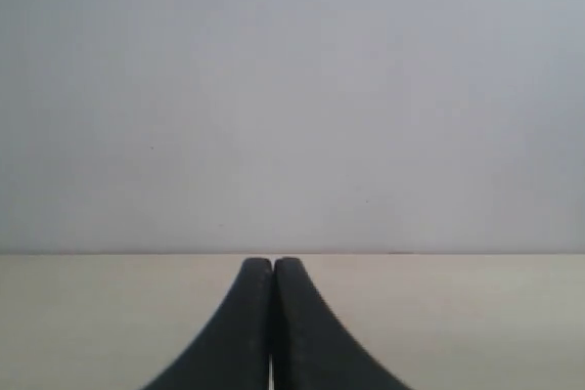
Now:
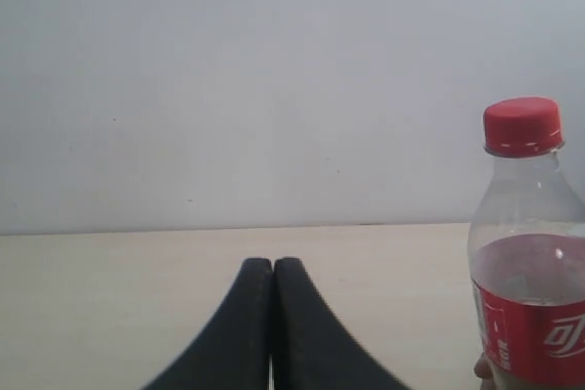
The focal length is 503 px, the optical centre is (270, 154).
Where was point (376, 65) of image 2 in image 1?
[405, 96]
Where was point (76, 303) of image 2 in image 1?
[112, 325]
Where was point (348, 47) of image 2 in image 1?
[377, 79]
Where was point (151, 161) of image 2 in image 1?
[184, 185]
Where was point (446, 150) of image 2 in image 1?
[475, 181]
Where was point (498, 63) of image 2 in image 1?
[528, 96]
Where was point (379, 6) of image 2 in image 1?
[409, 40]
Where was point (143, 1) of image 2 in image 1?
[180, 35]
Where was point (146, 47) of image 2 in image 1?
[182, 78]
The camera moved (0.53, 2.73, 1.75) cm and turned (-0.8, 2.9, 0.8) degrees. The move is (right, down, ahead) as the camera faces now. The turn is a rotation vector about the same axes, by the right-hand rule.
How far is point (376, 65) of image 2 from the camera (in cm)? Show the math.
In image 1: (405, 96)
Lens distortion: small
Corrected for the turn = (405, 96) rotated by (0.8, -2.9, -0.8) degrees = (377, 88)
Parallax in y = 88 − 65 = 23 px
Pixels from centre = 88 − 154 = -66 px
Depth = (focal length × move down − pixels from centre × move ahead) / parallax = (503 × 2.73 − (-66) × 1.75) / 23 = (1373.19 − (-115.5)) / 23 = 1488.69 / 23 = 64.7 cm
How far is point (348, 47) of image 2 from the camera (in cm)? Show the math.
In image 1: (377, 79)
Lens distortion: small
Corrected for the turn = (377, 79) rotated by (0.8, -2.9, -0.8) degrees = (350, 71)
Parallax in y = 71 − 47 = 24 px
Pixels from centre = 71 − 154 = -83 px
Depth = (focal length × move down − pixels from centre × move ahead) / parallax = (503 × 2.73 − (-83) × 1.75) / 24 = (1373.19 − (-145.25)) / 24 = 1518.44 / 24 = 63.3 cm
